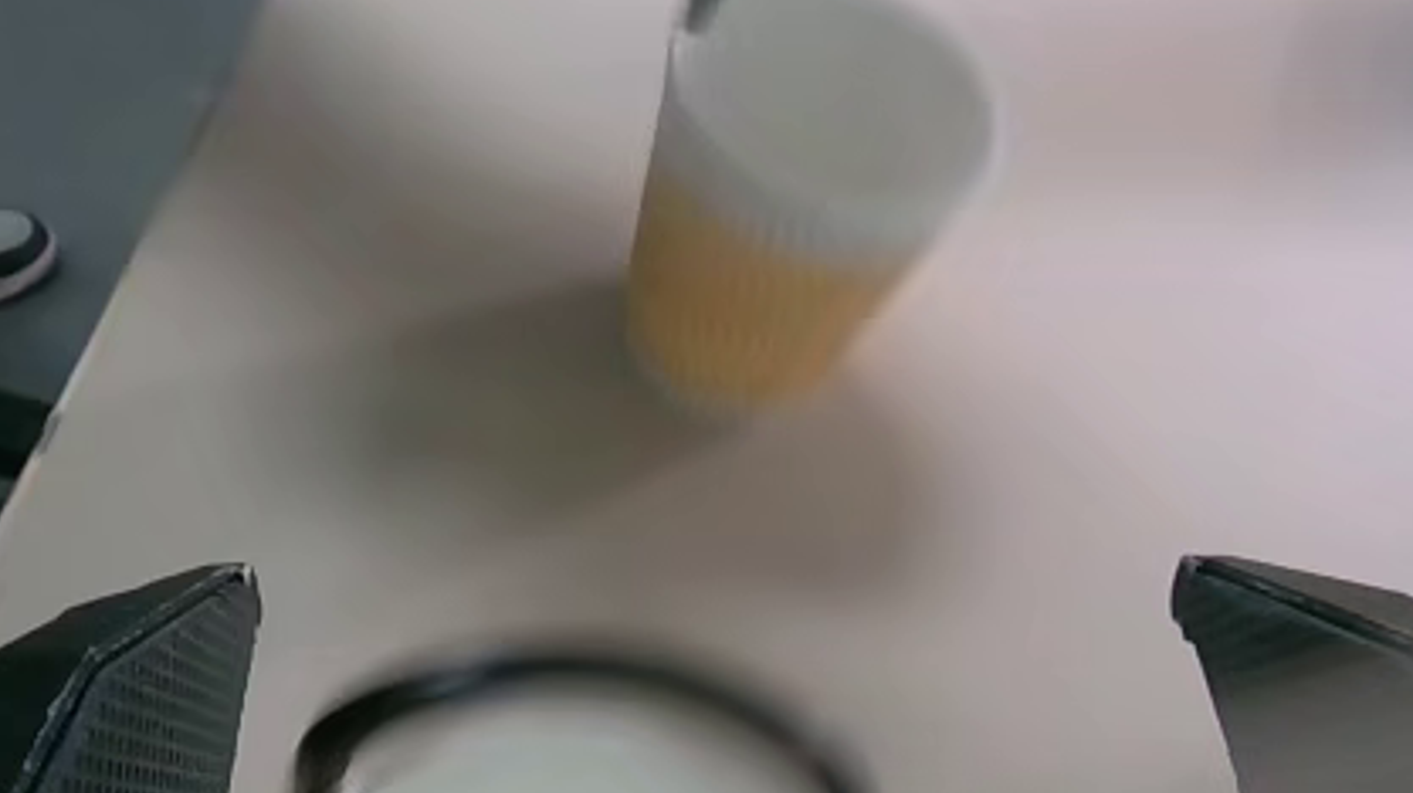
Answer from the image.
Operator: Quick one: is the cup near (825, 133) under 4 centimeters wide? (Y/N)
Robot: N
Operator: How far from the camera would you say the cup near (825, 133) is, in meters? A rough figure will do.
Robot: 0.28
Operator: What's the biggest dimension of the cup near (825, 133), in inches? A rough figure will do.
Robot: 4
